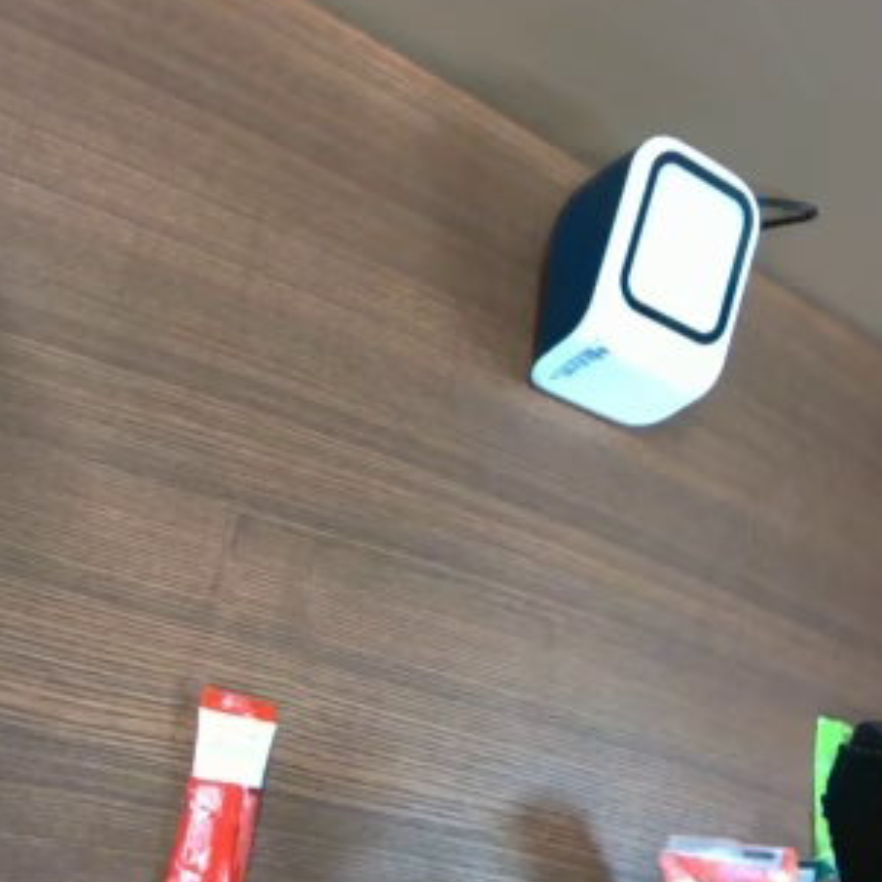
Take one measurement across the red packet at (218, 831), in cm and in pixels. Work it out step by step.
Physical size: about 2.8 cm
Edges: (182, 824), (254, 838)
Size in the image = sqrt((254 - 182)^2 + (838 - 824)^2) = 73 px
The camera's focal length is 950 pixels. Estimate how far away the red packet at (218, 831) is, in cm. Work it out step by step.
Distance = focal length * physical size / size in the image = 950 * 2.8 / 73 = 36.4 cm
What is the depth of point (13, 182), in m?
0.388
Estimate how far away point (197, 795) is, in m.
0.351
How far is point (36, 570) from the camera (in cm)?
34.8
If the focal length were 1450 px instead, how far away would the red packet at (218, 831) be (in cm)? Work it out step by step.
Distance = focal length * physical size / size in the image = 1450 * 2.8 / 73 = 55.6 cm
